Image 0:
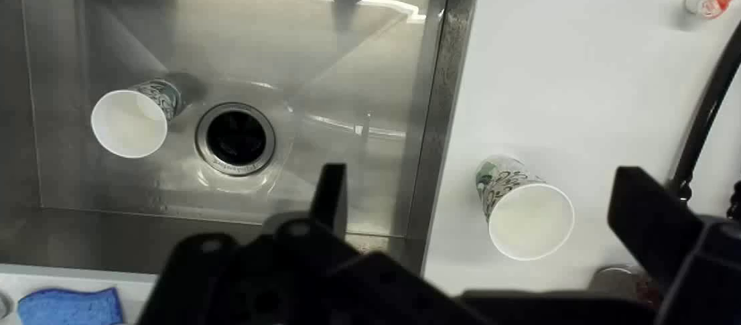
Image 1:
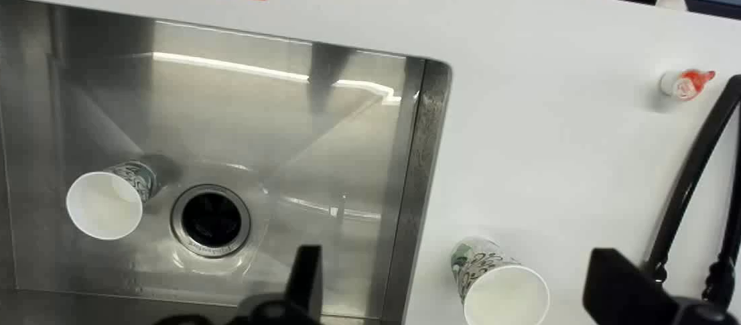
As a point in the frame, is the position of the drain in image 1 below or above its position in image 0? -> below
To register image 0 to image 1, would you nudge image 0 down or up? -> down
